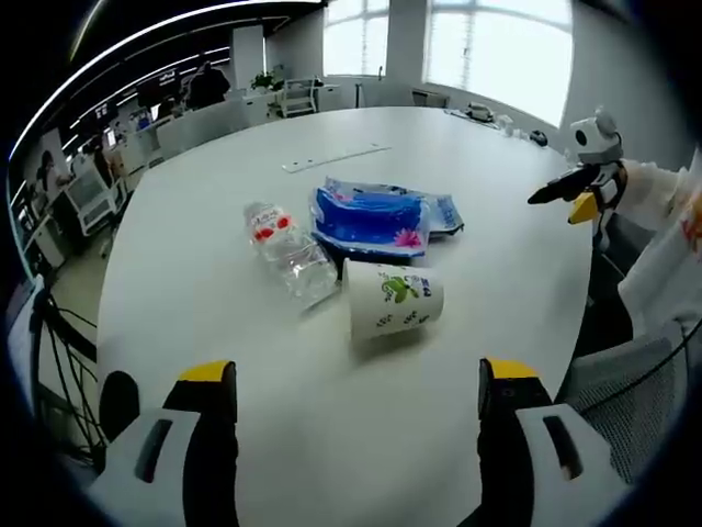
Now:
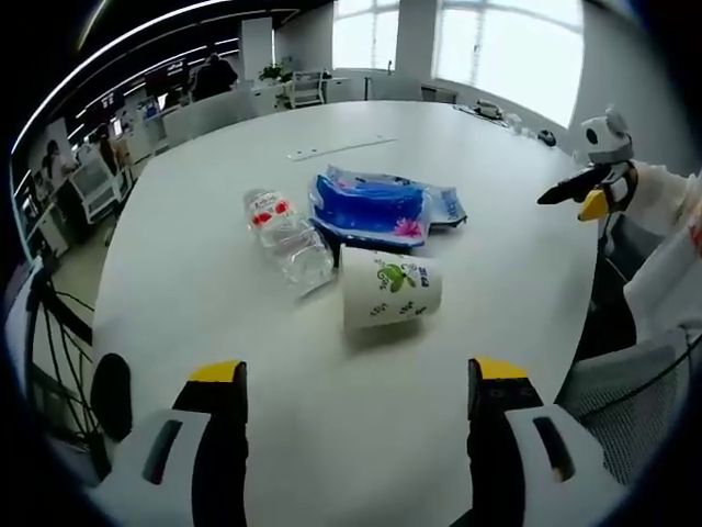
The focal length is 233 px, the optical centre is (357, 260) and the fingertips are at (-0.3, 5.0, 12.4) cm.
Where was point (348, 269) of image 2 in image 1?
[353, 283]
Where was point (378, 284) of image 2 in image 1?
[383, 297]
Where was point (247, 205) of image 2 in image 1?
[248, 220]
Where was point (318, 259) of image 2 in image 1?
[321, 273]
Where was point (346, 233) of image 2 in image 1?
[347, 246]
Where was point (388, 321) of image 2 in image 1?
[393, 330]
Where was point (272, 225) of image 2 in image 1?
[274, 240]
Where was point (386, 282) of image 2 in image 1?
[391, 294]
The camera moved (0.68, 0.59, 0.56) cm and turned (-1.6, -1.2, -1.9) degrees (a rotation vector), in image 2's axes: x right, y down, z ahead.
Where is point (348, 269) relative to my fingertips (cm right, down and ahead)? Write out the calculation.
Same point in image 1: (353, 283)
Lens distortion: small
Without the rotation = (353, 283) rotated by (1.6, 1.2, 1.9) degrees = (357, 276)
Disparity in x = 357 - 348 = 9 px, too small to triangulate
Depth ≈ 16.9 cm
Right of the camera = (x - centre x) × depth / focal length = (348 - 357) × 16.9 / 233 = -0.7 cm
Down from the camera = (y - centre y) × depth / focal length = (269 - 260) × 16.9 / 233 = 0.7 cm
Offset = (right, down, depth) - fingertips = (-0.7, 0.7, 16.9) - (-0.3, 5.0, 12.4) = (-0.4, -4.3, 4.5) cm
Between the fingers? no
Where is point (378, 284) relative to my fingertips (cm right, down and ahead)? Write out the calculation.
Same point in image 1: (383, 297)
Lens distortion: small
Without the rotation = (383, 297) rotated by (1.6, 1.2, 1.9) degrees = (387, 291)
Disparity in x = 387 - 378 = 9 px, too small to triangulate
Depth ≈ 17.0 cm
Right of the camera = (x - centre x) × depth / focal length = (378 - 357) × 17.0 / 233 = 1.5 cm
Down from the camera = (y - centre y) × depth / focal length = (284 - 260) × 17.0 / 233 = 1.8 cm
Offset = (right, down, depth) - fingertips = (1.5, 1.8, 17.0) - (-0.3, 5.0, 12.4) = (1.8, -3.2, 4.6) cm
Between the fingers? no
